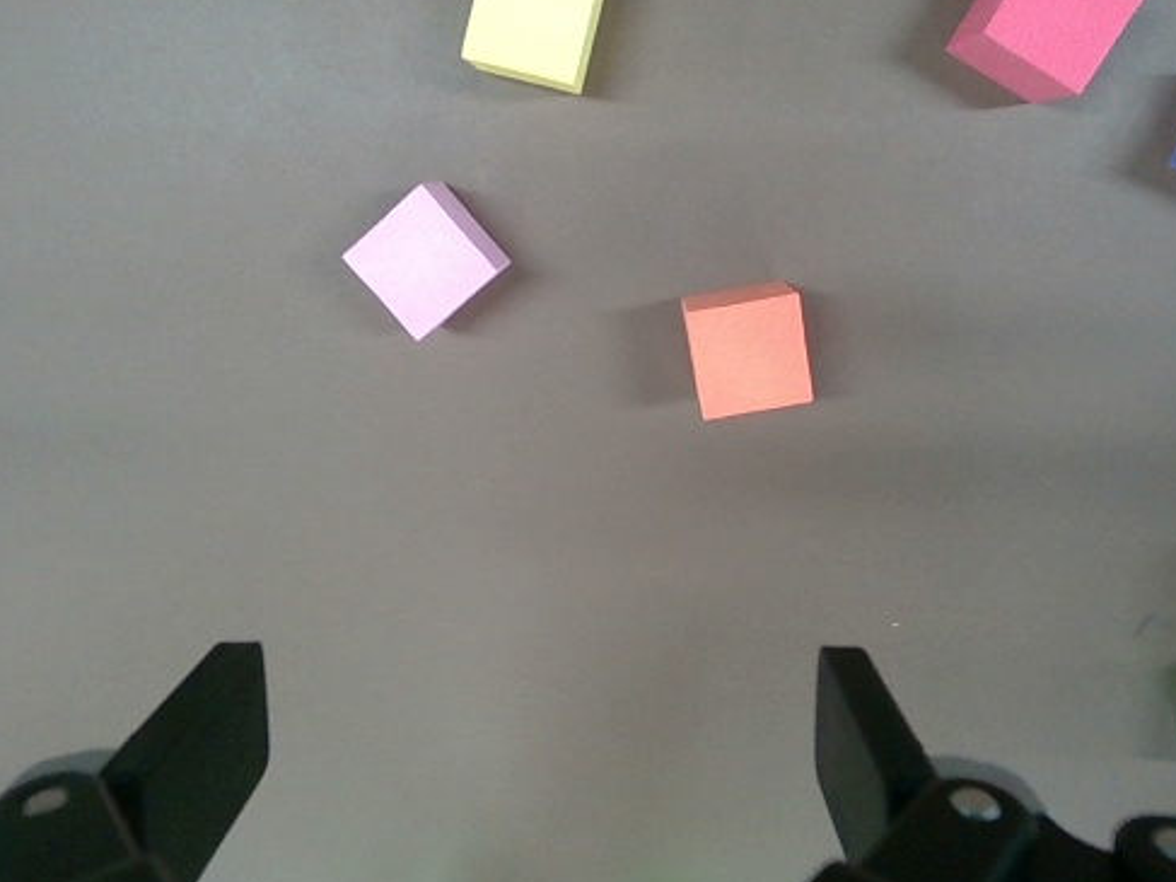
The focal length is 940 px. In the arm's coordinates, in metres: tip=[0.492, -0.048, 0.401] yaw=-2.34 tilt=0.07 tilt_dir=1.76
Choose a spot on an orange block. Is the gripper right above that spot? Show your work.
Orange block: at (744, 329)
Spot straight below the gripper: (608, 353)
Offset right in the picture ≈ 0.075 m
Offset up in the picture ≈ 0.022 m
Picture right, in the arm's axes = (cos(yaw), sin(yaw)) = (cos(-2.34), sin(-2.34)) = (-0.696, -0.718)
Picture up, in the arm's axes = (-sin(yaw), cos(yaw)) = (0.718, -0.696)
Move = offset right * picture right + offset up * picture up = 0.075 * (-0.696, -0.718) + 0.022 * (0.718, -0.696) = (-0.036, -0.069) m
Target = tip + move = (0.492, -0.048) + (-0.036, -0.069) = (0.456, -0.117) m
Distance to move = sqrt((-0.036)^2 + (-0.069)^2) = 0.078 m
Lined up (within 0.02 m)? 0.078 >= 0.02, so no
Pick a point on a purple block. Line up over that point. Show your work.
Purple block: at (428, 257)
Spot straight below the gripper: (608, 353)
Offset right in the picture ≈ -0.093 m
Offset up in the picture ≈ 0.063 m
Picture right, in the arm's axes = (cos(yaw), sin(yaw)) = (cos(-2.34), sin(-2.34)) = (-0.696, -0.718)
Picture up, in the arm's axes = (-sin(yaw), cos(yaw)) = (0.718, -0.696)
Move = offset right * picture right + offset up * picture up = -0.093 * (-0.696, -0.718) + 0.063 * (0.718, -0.696) = (0.110, 0.023) m
Target = tip + move = (0.492, -0.048) + (0.110, 0.023) = (0.602, -0.025) m
Distance to move = sqrt(0.110^2 + 0.023^2) = 0.112 m
Lined up before the move (within 0.02 m)? 0.112 >= 0.02, so no
